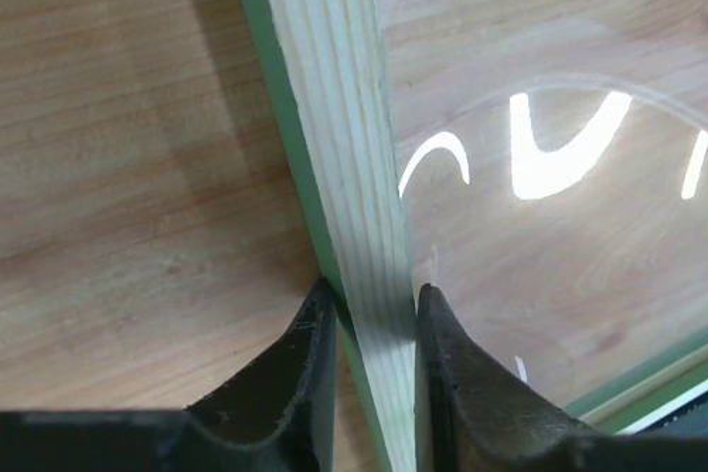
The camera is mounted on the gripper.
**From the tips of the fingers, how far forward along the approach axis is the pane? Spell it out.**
Five centimetres.

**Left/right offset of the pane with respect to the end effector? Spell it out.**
Right eight centimetres.

